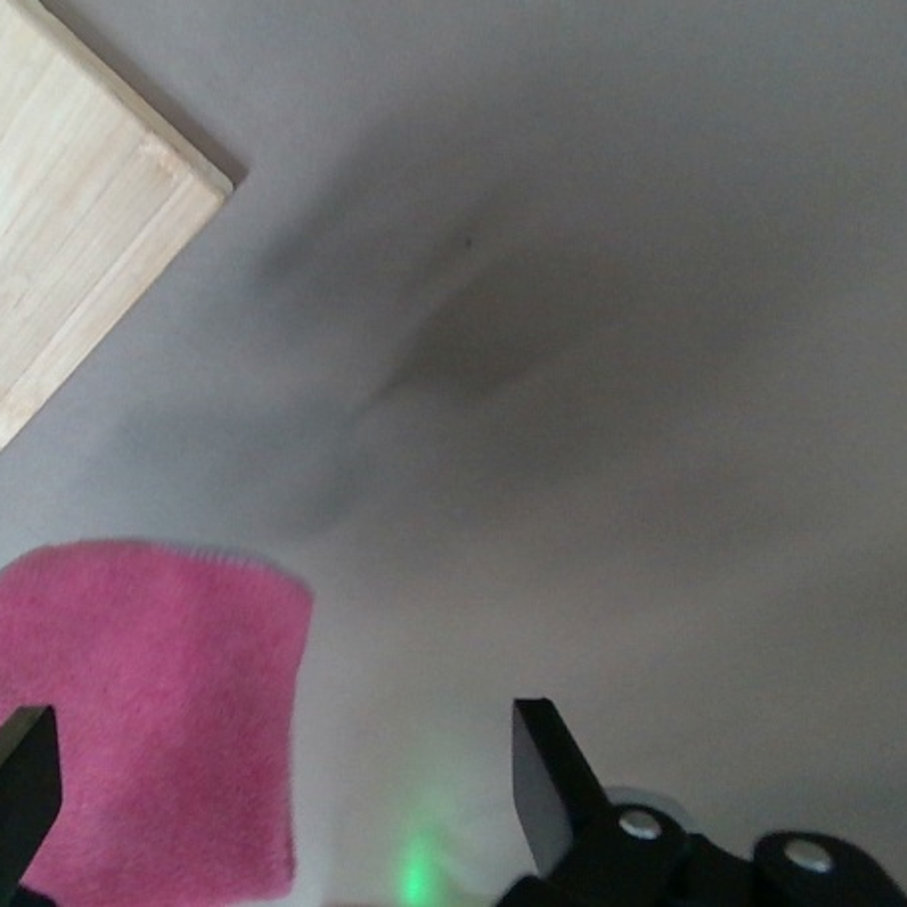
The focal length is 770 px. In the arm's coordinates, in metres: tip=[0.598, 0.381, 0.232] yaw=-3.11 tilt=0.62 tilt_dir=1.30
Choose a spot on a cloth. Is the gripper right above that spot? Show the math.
Cloth: at (162, 649)
Spot straight below the gripper: (415, 241)
Offset right in the picture ≈ -0.056 m
Offset up in the picture ≈ -0.056 m
Picture right, in the arm's axes = (cos(yaw), sin(yaw)) = (cos(-3.11), sin(-3.11)) = (-1.000, -0.032)
Picture up, in the arm's axes = (-sin(yaw), cos(yaw)) = (0.032, -1.000)
Move = offset right × picture right + offset up × picture up = -0.056 × (-1.000, -0.032) + (-0.056) × (0.032, -1.000) = (0.054, 0.058) m
New position = tip + move = (0.598, 0.381) + (0.054, 0.058) = (0.652, 0.439) m
Length of the move = √(0.054² + 0.058²) = 0.079 m
Lined up (within 0.02 m)? 0.079 ≥ 0.02, so no
